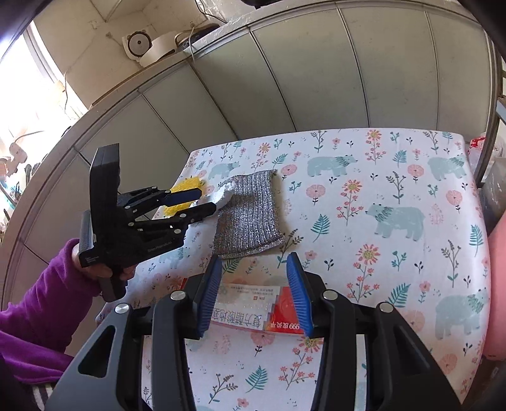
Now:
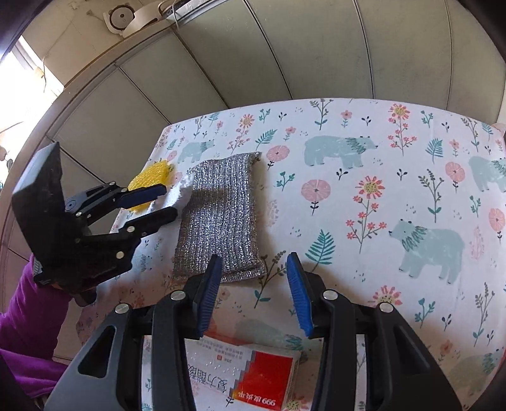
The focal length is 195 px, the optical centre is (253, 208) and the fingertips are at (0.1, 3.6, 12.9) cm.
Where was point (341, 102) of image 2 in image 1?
[332, 132]
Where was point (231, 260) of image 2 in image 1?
[260, 237]
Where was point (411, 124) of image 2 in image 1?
[382, 142]
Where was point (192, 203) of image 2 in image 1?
[228, 203]
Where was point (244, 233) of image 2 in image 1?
[269, 219]
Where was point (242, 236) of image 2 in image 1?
[267, 221]
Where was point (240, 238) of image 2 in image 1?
[266, 222]
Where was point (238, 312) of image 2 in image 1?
[266, 273]
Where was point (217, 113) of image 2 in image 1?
[240, 141]
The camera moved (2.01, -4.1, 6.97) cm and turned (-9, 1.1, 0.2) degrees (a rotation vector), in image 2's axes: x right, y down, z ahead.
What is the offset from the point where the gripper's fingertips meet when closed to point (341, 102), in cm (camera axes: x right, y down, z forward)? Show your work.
Match in image 1: (332, 132)
Lens distortion: too large to triangulate
Depth by eye ≈ 16.4 cm
Right of the camera ≈ 9.0 cm
Down from the camera ≈ -10.9 cm
Offset = (right, down, depth) - fingertips = (9.0, -10.9, 16.4) - (0.1, 3.6, 12.9) = (8.9, -14.5, 3.5) cm
If I closed now, would that point be between the fingertips? no
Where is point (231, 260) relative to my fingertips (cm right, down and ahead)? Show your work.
Match in image 1: (260, 237)
Lens distortion: small
Without the rotation = (260, 237) rotated by (9, -1.1, -0.2) degrees = (256, 206)
Parallax in y = 206 - 260 = -54 px
Pixels from centre = 206 - 208 = -2 px
Depth = (focal length * move down - pixels from centre * move ahead) / parallax = (195 * (-4.1) - (-2) * 6.97) / (-54) = (-799.5 - (-13.94)) / (-54) = -785.56 / (-54) = 14.5 cm
Right of the camera = (x - centre x) * depth / focal length = (231 - 253) * 14.5 / 195 = -1.6 cm
Down from the camera = (y - centre y) * depth / focal length = (260 - 208) * 14.5 / 195 = 3.9 cm
Offset = (right, down, depth) - fingertips = (-1.6, 3.9, 14.5) - (0.1, 3.6, 12.9) = (-1.7, 0.3, 1.6) cm
If I closed now, would that point be between the fingertips? maybe
